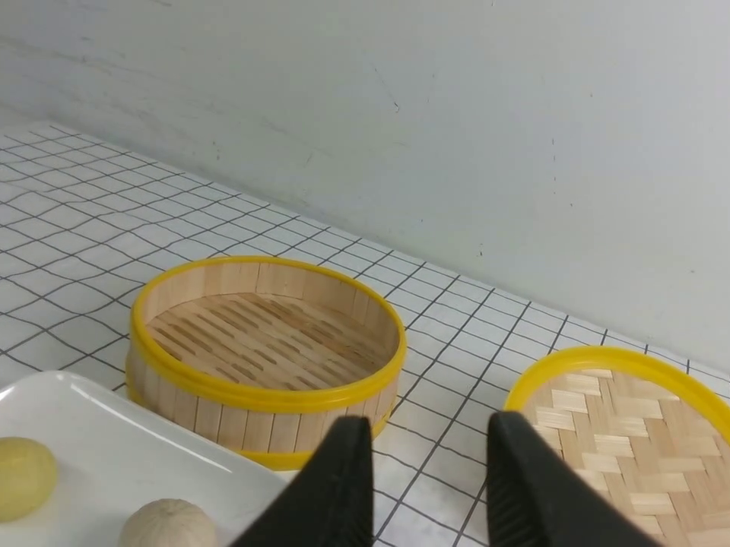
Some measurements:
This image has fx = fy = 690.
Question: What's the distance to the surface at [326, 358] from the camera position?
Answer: approx. 0.600 metres

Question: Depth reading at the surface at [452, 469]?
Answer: approx. 0.538 metres

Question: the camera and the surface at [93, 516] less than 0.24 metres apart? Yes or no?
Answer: no

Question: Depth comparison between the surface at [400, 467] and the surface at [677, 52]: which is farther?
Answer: the surface at [677, 52]

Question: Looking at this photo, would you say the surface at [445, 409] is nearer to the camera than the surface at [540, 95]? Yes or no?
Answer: yes

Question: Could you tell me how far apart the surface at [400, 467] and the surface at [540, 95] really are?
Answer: approx. 0.459 metres

